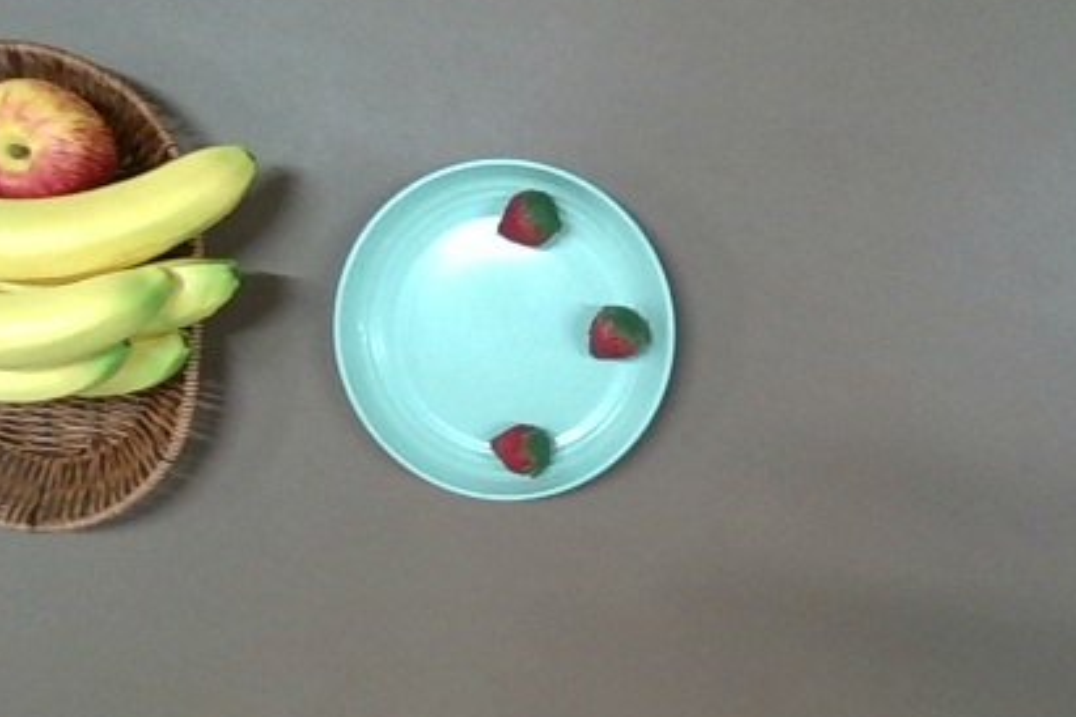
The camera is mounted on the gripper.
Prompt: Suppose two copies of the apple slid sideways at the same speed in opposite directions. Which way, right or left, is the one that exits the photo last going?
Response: right

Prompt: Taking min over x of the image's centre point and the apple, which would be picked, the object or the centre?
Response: the object

